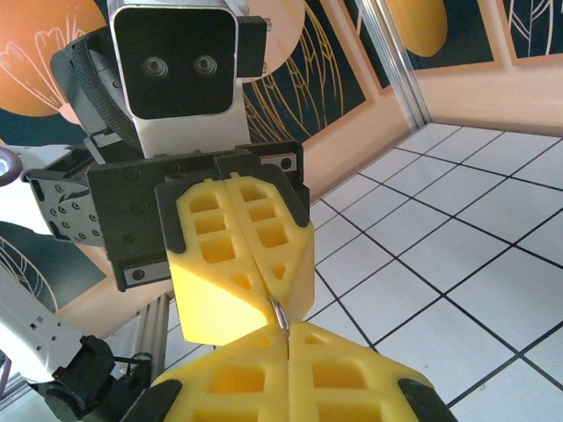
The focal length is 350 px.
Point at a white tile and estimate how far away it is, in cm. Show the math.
Position in the image: (442, 345)
Edges: (408, 322), (479, 378)
Span in pixels = √((479 - 408)² + (378 - 322)²) = 90 px
Actual span ≈ 8.9 cm
Distance from the camera = focal length · actual span / span in pixels = 350 · 8.9 / 90 = 34.6 cm
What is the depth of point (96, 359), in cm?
47.4
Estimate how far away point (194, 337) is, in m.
0.115
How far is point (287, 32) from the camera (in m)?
0.702
